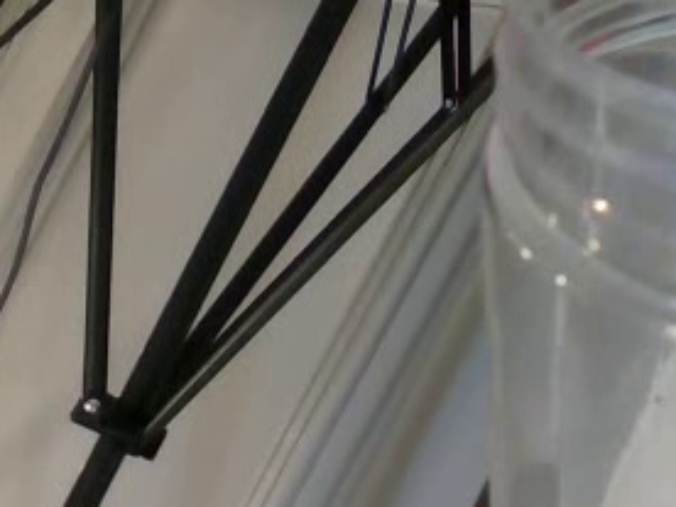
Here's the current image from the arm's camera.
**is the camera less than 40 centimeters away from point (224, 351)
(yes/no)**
No

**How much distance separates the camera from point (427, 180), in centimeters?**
About 117.3 centimeters

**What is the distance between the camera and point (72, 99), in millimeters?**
About 2950 millimeters

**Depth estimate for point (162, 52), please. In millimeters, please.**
About 2559 millimeters

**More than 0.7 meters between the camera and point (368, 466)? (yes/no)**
Yes

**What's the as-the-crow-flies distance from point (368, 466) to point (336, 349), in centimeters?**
About 9.4 centimeters

